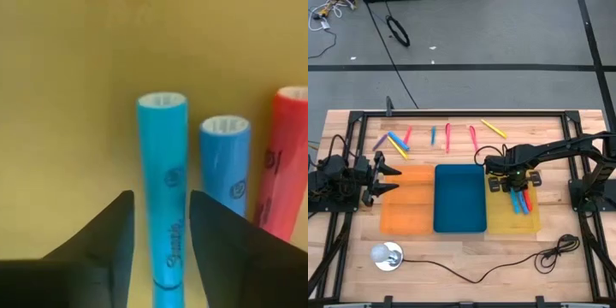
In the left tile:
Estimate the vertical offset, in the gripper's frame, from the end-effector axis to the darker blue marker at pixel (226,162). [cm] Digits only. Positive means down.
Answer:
-1.8
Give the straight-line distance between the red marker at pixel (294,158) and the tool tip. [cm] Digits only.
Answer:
5.2
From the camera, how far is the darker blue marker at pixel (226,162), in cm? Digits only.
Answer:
10.2
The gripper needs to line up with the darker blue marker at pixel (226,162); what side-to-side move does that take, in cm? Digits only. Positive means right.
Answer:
2.3
